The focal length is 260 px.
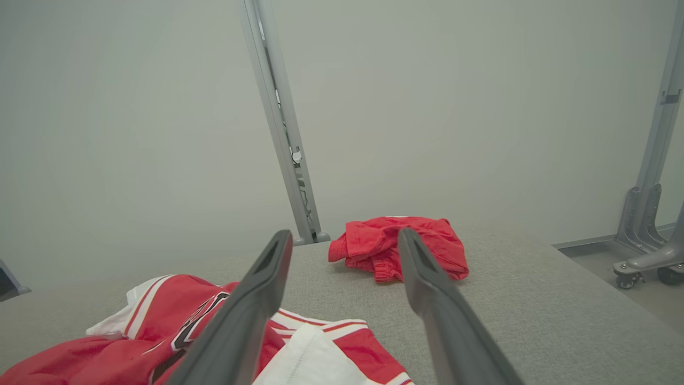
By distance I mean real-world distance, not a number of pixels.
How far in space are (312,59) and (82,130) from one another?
61.5 centimetres

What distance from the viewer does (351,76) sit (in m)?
0.64

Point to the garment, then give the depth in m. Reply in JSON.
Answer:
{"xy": [177, 315], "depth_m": 0.251}

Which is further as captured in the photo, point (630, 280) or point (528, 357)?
point (630, 280)

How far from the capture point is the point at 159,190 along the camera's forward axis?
2.338 feet

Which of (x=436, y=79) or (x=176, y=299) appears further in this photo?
(x=436, y=79)

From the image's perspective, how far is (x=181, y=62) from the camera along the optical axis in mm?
609

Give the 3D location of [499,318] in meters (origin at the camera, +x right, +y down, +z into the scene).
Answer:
(0.155, 0.102, 0.255)

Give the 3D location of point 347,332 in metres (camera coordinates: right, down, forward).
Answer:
(0.005, 0.112, 0.249)

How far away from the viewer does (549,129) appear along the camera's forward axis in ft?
2.29

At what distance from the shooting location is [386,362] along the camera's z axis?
22.3 centimetres

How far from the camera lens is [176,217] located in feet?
2.44

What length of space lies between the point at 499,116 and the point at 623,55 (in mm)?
355

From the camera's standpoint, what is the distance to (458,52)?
0.63m

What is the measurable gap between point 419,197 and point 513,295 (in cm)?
50.1

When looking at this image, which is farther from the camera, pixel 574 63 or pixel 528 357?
pixel 574 63

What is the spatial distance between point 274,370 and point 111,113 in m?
0.78

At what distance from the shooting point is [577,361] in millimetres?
201
